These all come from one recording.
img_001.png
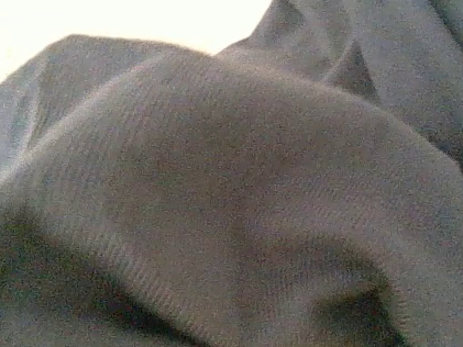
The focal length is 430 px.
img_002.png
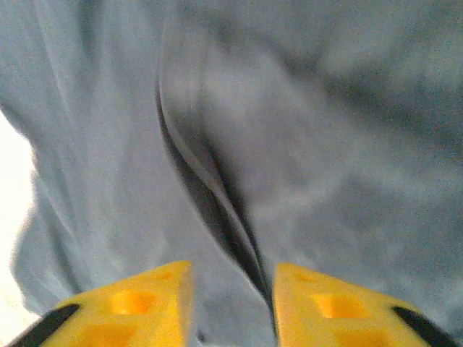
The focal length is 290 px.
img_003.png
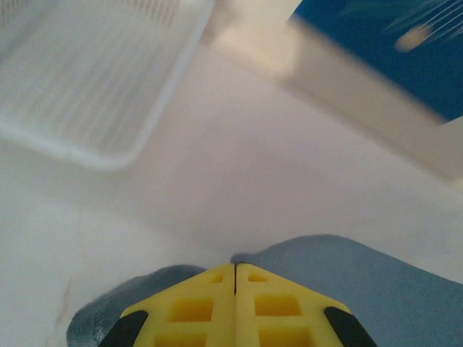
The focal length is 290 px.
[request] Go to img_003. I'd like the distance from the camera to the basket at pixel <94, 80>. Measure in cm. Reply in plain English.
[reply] 42.1 cm from the camera.
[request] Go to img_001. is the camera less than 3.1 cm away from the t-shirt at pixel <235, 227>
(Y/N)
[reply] N
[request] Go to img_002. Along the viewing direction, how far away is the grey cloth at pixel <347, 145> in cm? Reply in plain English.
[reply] Close to 12.6 cm.
